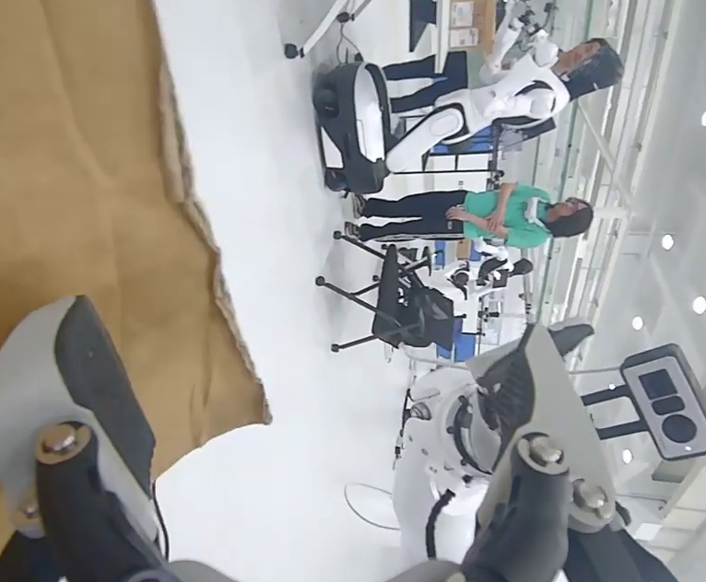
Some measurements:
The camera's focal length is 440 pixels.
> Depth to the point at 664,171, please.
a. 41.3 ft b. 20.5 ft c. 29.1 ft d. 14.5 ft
b.
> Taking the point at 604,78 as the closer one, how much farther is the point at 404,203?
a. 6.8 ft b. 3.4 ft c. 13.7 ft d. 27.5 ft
b.
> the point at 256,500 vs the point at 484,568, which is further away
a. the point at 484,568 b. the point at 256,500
b.
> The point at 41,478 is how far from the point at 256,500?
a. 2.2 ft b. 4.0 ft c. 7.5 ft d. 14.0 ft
c.
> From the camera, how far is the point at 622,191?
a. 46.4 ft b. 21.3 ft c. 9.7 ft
b.
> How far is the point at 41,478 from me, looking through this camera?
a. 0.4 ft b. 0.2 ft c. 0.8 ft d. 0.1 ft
b.
